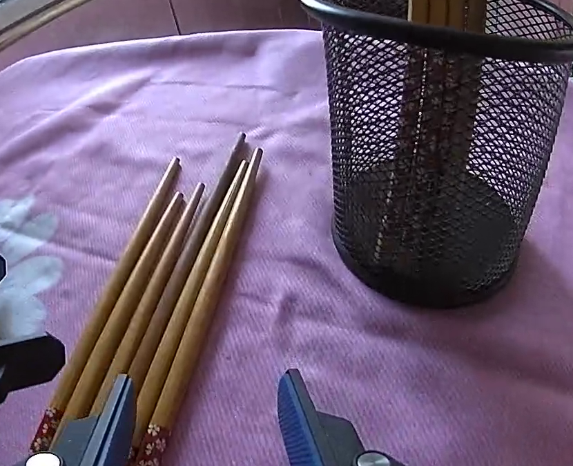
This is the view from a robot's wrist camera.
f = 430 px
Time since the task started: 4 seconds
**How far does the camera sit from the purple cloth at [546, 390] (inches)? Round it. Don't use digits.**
four inches

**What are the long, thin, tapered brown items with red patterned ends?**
Wooden chopsticks

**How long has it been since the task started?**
It has been 4 seconds since the task started.

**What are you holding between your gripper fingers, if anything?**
Nothing

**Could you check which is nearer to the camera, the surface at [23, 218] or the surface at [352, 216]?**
the surface at [352, 216]

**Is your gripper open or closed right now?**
Open

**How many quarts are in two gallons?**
There are eight quarts in two gallons.

